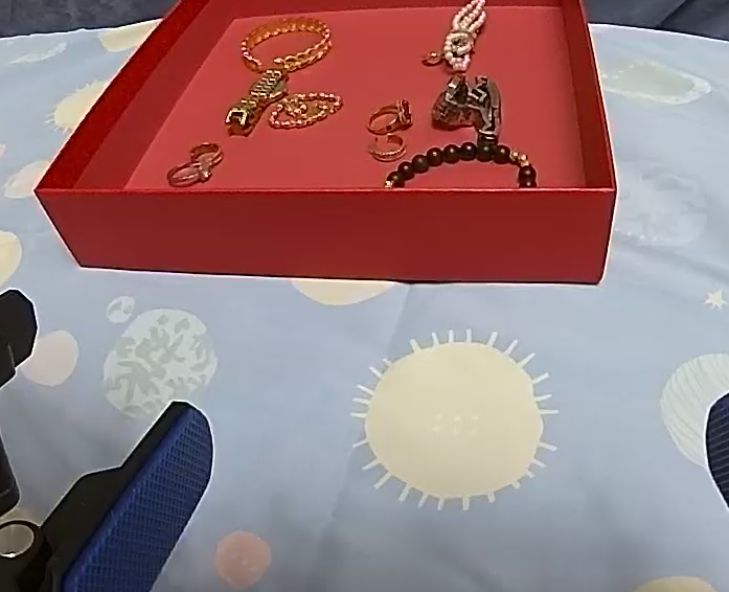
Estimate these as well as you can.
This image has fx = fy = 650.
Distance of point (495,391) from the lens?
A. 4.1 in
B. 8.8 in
B.
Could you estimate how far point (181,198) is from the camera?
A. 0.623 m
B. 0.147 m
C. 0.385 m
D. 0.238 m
D.
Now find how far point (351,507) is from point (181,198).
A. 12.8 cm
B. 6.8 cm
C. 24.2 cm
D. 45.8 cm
A.
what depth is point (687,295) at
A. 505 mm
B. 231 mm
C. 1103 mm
B.
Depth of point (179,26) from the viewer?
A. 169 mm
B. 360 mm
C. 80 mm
B.
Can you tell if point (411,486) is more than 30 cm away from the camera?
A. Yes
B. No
B.
